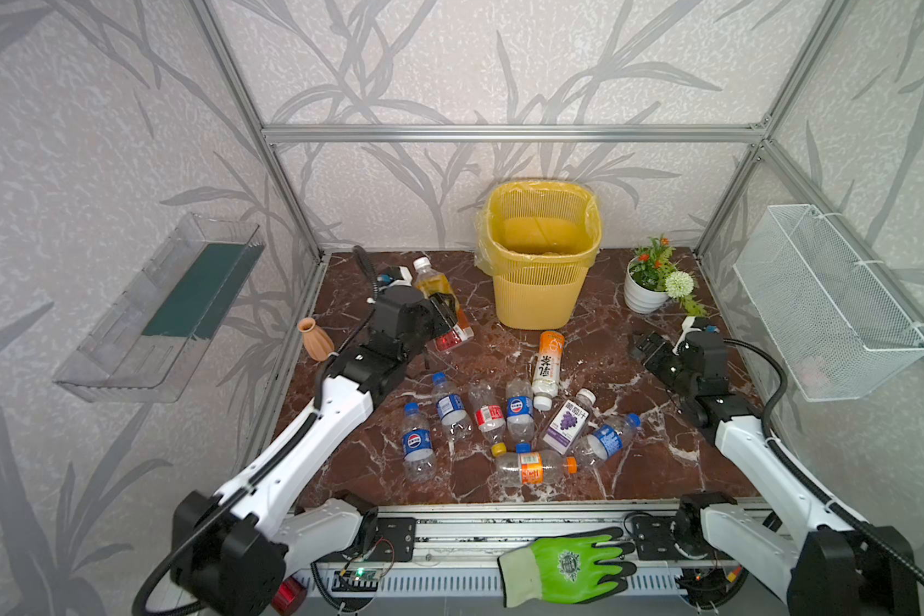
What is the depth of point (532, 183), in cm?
96.7
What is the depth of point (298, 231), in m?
1.155
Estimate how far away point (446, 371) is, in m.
0.979
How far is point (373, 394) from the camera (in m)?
0.530
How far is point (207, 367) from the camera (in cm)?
81.3
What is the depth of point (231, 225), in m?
0.876
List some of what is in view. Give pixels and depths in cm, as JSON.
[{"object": "white pot with flowers", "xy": [652, 278], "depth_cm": 105.2}, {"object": "small peach ribbed vase", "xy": [319, 345], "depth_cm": 94.3}]
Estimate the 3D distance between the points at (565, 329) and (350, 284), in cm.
61.6
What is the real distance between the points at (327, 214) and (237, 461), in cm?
66.0
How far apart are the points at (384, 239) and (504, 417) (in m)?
0.669
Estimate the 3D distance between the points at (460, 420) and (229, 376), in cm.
51.2
